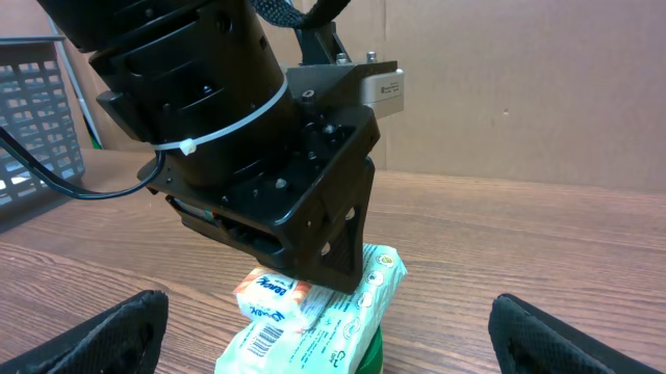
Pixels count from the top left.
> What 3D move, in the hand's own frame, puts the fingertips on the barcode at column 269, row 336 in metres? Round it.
0.03 m to the left, then 0.07 m down, then 0.05 m forward.
